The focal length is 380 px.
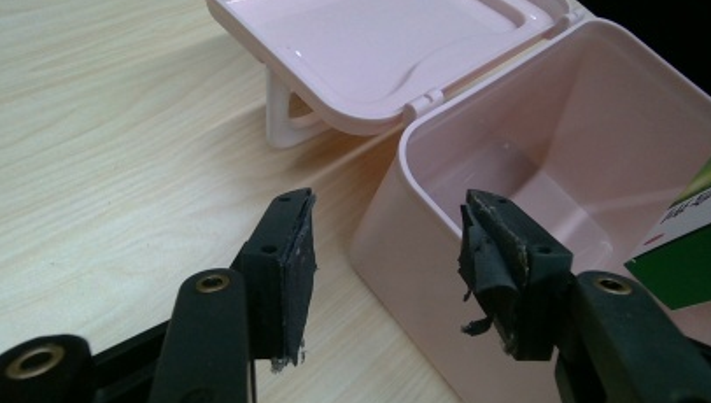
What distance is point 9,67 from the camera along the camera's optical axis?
0.910 feet

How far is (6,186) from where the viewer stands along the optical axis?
0.240 meters

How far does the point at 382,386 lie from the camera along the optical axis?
0.237m

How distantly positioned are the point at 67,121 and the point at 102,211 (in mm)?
78

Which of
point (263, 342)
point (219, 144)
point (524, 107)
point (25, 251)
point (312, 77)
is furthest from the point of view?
point (524, 107)

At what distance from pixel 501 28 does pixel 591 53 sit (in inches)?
2.54

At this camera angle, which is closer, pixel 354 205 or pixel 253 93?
pixel 354 205

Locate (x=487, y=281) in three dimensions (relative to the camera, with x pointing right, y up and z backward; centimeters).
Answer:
(2.8, -1.7, -8.2)

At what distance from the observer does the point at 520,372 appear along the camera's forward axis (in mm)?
172

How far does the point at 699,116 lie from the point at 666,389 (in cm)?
28.1

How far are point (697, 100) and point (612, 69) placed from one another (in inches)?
2.12

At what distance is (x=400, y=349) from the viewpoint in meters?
0.250

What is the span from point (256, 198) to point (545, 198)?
0.808ft

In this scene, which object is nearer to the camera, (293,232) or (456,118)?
(293,232)

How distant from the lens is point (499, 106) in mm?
260

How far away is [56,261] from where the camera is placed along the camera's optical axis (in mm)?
227

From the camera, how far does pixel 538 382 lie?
0.542ft

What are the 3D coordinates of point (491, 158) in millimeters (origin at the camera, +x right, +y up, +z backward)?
(122, 38, -340)

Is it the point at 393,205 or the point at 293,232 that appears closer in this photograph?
the point at 293,232

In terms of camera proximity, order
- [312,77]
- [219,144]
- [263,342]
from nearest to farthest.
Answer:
[263,342] < [312,77] < [219,144]

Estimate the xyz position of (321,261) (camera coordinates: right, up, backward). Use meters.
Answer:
(-0.024, -0.042, -0.265)

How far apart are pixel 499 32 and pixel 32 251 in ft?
1.100

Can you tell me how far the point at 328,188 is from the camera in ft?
0.960
